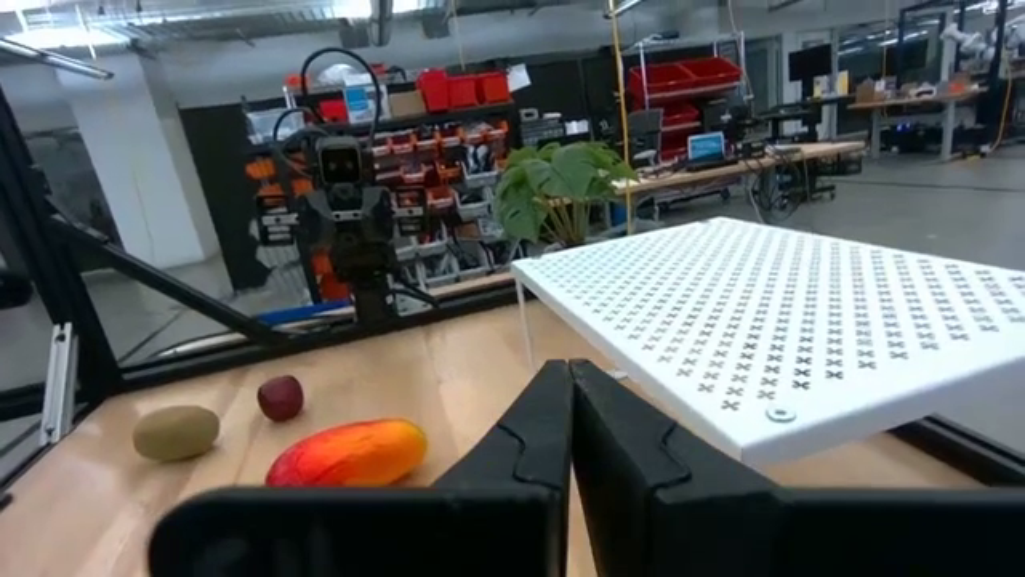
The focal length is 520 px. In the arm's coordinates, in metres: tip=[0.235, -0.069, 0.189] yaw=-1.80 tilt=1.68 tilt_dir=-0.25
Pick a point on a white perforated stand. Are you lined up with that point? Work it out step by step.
White perforated stand: pixel (803, 337)
Spot straight below the gripper: below the image
Gap right in the image ≈ 0.117 m
Gap up in the image ≈ 0.124 m
Image right, in the arm's axes = (cos(yaw), sin(yaw)) = (cos(-1.80), sin(-1.80)) = (-0.227, -0.974)
Image up, in the arm's axes = (-sin(yaw), cos(yaw)) = (0.974, -0.227)
Move = gap right · image right + gap up · image up = 0.117 · (-0.227, -0.974) + 0.124 · (0.974, -0.227) = (0.094, -0.142) m
Goal = tip + move = (0.235, -0.069) + (0.094, -0.142) = (0.329, -0.211) m
Distance to move = √(0.094² + (-0.142)²) = 0.170 m
Lined up (within 0.02 m)? 0.170 ≥ 0.02, so no
